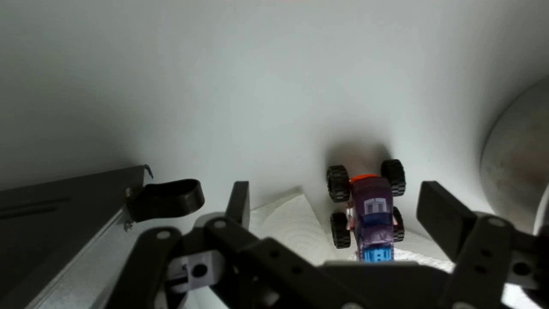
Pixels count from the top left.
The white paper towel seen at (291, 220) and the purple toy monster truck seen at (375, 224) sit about 7.0 cm from each other.
